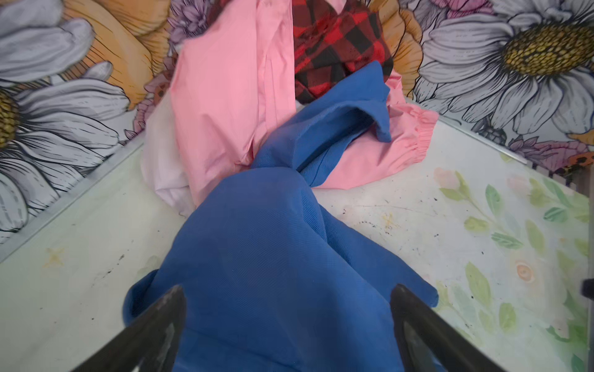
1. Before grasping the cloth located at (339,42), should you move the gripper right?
yes
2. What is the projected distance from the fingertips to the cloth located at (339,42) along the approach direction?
Around 0.306 metres to go.
